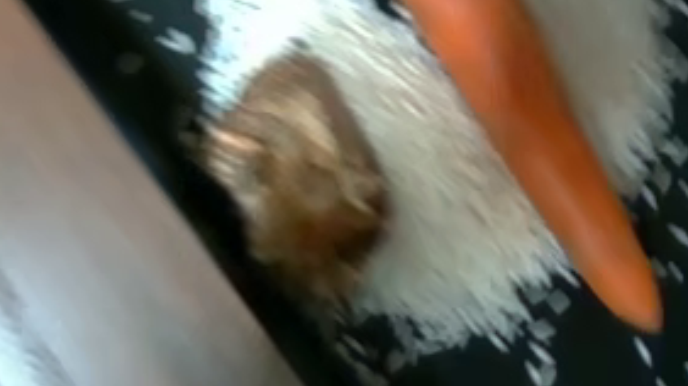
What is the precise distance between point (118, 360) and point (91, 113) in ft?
0.233

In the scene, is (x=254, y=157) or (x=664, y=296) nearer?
(x=254, y=157)

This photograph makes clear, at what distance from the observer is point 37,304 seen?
224mm

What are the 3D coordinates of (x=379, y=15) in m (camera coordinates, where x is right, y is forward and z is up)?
(0.010, 0.234, 0.051)

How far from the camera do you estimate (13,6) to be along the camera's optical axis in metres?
0.223

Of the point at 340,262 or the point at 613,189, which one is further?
the point at 613,189

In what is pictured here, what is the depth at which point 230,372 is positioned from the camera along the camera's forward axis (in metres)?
0.231

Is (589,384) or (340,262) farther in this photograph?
(589,384)

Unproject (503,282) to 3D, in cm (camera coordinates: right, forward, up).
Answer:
(4.8, 24.0, -2.7)

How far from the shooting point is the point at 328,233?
0.211m

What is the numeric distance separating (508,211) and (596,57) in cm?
5.5

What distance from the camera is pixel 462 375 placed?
238mm

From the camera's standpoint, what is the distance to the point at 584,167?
220mm

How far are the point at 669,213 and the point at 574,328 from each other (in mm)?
47

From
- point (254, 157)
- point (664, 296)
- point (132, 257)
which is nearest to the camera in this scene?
point (254, 157)

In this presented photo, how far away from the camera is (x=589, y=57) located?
24.5 cm

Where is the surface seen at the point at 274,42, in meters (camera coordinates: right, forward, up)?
(-0.020, 0.230, 0.043)

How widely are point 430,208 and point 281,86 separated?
0.194 ft

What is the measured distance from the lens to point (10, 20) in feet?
0.733

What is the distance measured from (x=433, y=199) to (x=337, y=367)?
0.188 feet

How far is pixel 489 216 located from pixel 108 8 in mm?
125

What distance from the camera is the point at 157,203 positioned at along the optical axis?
229mm

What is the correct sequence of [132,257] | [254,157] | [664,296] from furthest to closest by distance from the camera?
1. [664,296]
2. [132,257]
3. [254,157]
